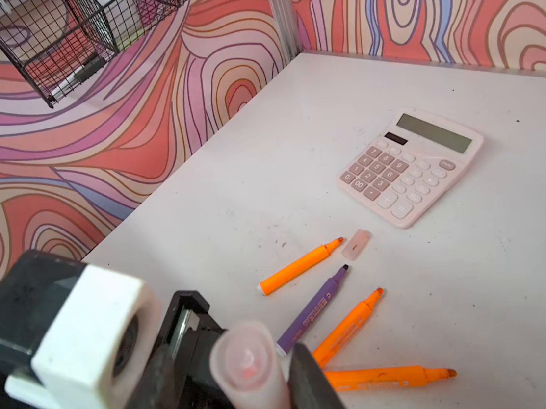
Operator: A sideways reach starts at the purple pen near x=308, y=315 and ends at the pink calculator. Which image direction is that, right or left?
Robot: right
Operator: Splitting the picture with one vertical line so the pink calculator and the purple pen near x=308, y=315 land on different sides, which side gets the purple pen near x=308, y=315: right or left?
Robot: left
Operator: If the image is covered over from the bottom upward, is the pink calculator hidden before the purple pen near x=308, y=315?
Robot: no
